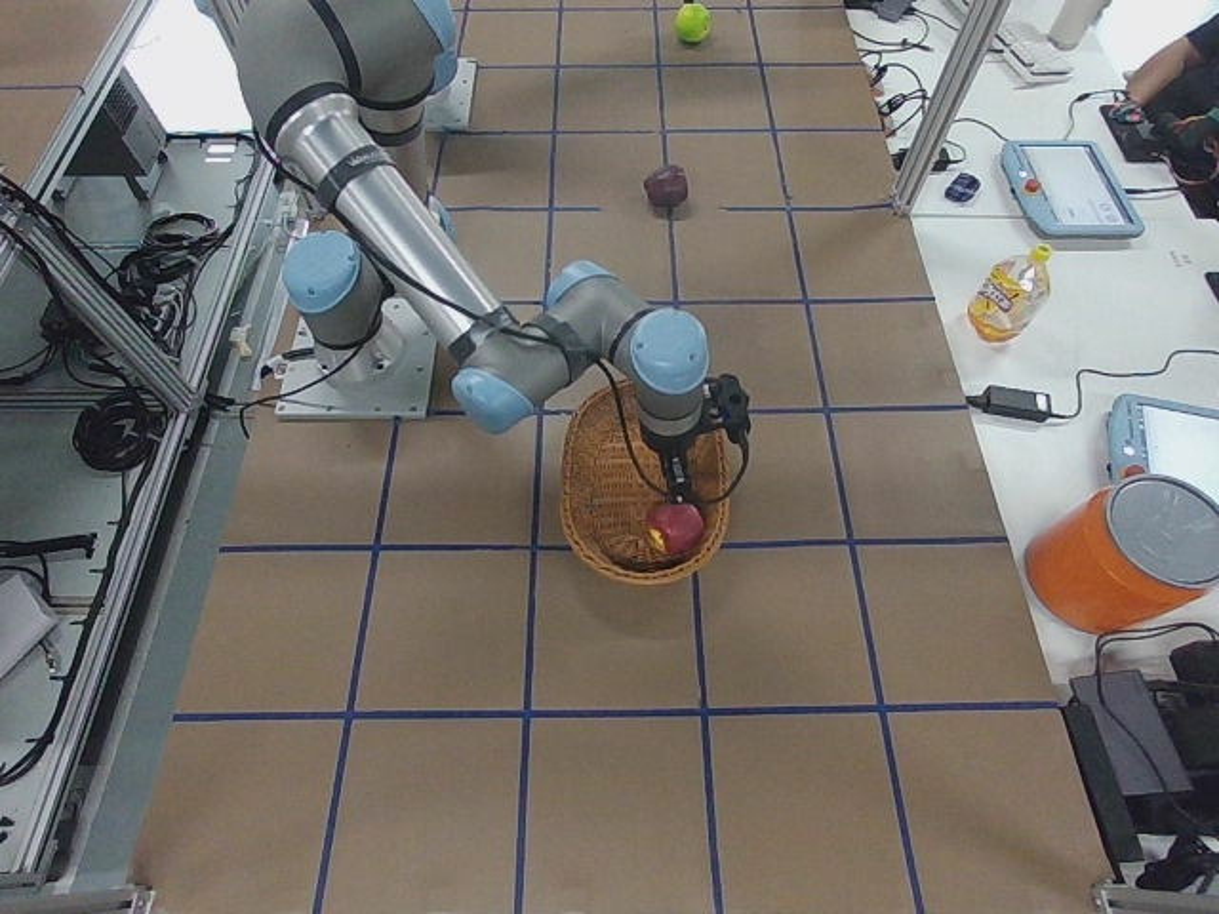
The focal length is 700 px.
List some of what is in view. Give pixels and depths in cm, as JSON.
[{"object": "orange round container", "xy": [1132, 553], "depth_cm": 91.6}, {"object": "black power adapter", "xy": [1029, 404], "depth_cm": 125.5}, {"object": "dark blue checkered pouch", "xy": [962, 187], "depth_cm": 152.6}, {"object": "orange drink bottle", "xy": [1014, 290], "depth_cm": 125.1}, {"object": "aluminium frame post", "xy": [936, 139], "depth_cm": 125.5}]
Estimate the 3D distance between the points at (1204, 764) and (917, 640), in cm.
36.3
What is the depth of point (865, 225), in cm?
139.2
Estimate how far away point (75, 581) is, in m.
1.715
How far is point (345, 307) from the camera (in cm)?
104.5
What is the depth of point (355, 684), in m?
0.967
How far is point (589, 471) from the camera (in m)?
1.093
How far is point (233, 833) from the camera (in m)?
0.876
